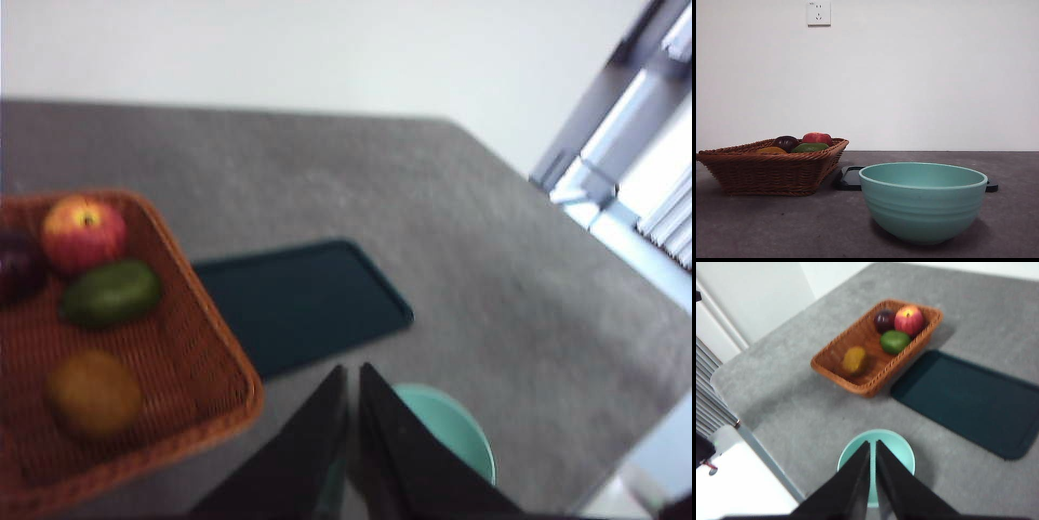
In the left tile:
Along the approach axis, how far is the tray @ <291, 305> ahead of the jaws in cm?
40.1cm
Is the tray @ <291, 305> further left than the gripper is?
yep
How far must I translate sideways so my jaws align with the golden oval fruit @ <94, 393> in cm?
left 18.5cm
